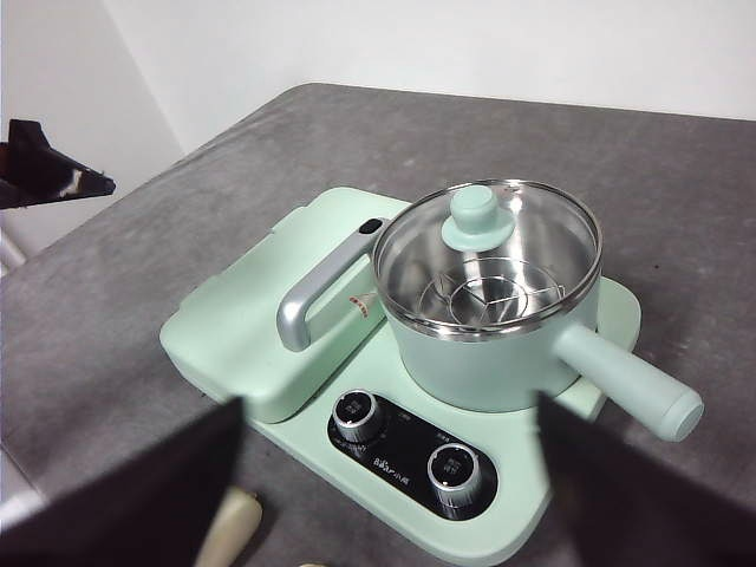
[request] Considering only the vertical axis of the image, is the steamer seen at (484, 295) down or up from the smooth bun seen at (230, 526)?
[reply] Up
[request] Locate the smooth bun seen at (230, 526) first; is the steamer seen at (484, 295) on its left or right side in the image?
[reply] Right
